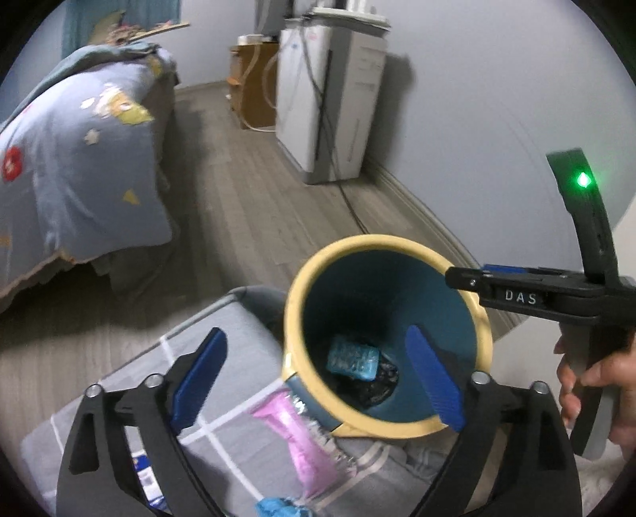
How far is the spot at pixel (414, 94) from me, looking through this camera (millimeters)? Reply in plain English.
The depth of the spot at pixel (414, 94) is 584 millimeters.
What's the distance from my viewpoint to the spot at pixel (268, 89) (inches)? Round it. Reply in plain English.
Relative to the camera, the spot at pixel (268, 89) sits at a depth of 40 inches.
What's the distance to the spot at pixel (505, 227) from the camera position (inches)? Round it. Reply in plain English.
The distance from the camera to the spot at pixel (505, 227) is 19 inches.
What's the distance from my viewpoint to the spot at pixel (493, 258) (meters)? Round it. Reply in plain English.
The distance from the camera to the spot at pixel (493, 258) is 0.54 meters.
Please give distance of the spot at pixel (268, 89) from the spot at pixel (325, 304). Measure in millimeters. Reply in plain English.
The actual distance between the spot at pixel (268, 89) and the spot at pixel (325, 304) is close to 1195 millimeters.
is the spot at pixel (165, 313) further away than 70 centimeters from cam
no
